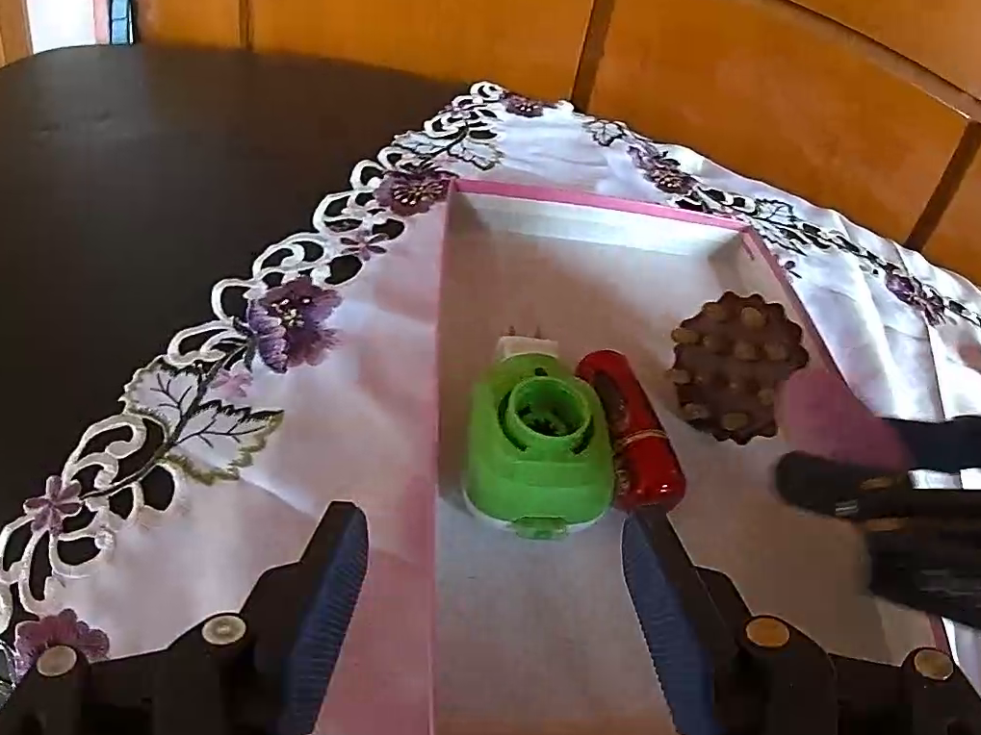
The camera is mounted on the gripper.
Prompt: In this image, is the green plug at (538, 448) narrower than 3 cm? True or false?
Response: False.

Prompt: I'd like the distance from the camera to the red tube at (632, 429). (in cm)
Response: 21.2 cm.

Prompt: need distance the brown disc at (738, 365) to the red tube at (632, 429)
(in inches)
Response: 2.2 in.

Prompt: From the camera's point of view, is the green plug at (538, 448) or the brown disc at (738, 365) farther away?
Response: The brown disc.

